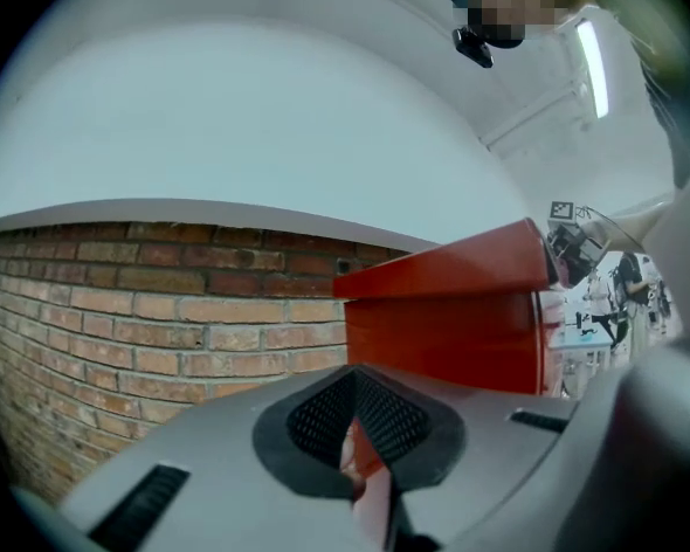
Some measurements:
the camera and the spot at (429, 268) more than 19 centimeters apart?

No.

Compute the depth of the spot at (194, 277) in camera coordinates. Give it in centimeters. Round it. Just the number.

32

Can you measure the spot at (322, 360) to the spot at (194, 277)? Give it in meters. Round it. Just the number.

0.35

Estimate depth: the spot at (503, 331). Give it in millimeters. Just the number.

68

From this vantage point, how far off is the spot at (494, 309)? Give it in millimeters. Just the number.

74

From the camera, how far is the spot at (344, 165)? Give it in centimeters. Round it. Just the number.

37

